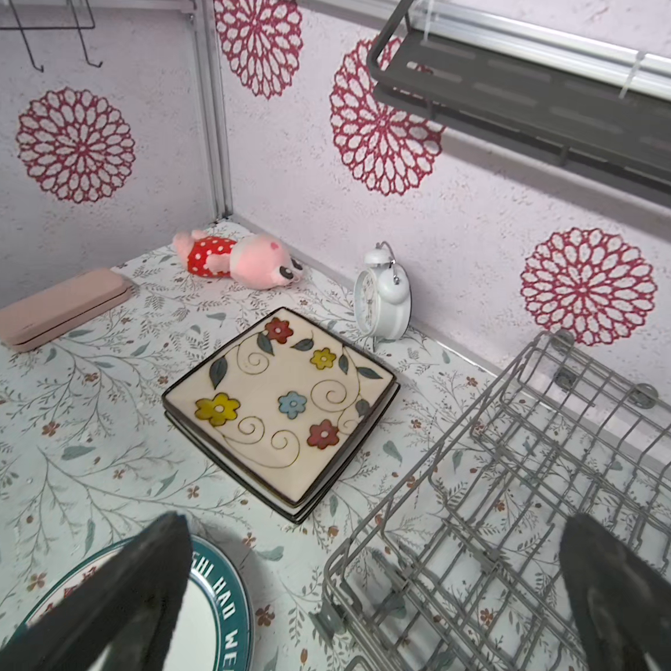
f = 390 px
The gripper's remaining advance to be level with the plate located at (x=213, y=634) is 123 millimetres.
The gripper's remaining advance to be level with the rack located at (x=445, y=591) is 174 millimetres.
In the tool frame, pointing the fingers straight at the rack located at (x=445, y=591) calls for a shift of 73 millimetres right and 328 millimetres down.
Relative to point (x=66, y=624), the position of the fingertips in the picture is higher.
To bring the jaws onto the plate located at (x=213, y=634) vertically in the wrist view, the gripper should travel 295 millimetres down.
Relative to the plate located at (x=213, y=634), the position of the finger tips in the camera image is higher.
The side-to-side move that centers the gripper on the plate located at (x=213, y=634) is 139 millimetres left.
